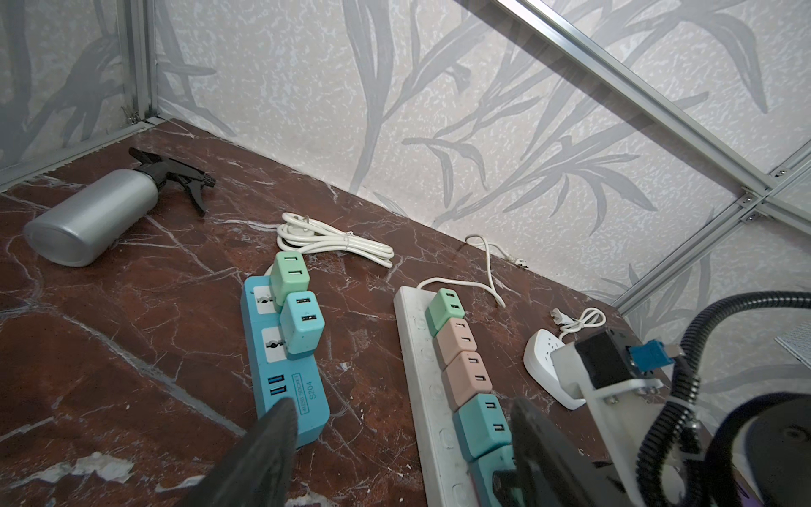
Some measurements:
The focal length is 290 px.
Question: Looking from the camera, on which side of the blue power strip would you fail to find the teal adapter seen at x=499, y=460, right or left?
Answer: left

Question: If the teal adapter and the blue power strip swapped places, which one would move rightward in the picture, the blue power strip or the teal adapter?
Answer: the blue power strip

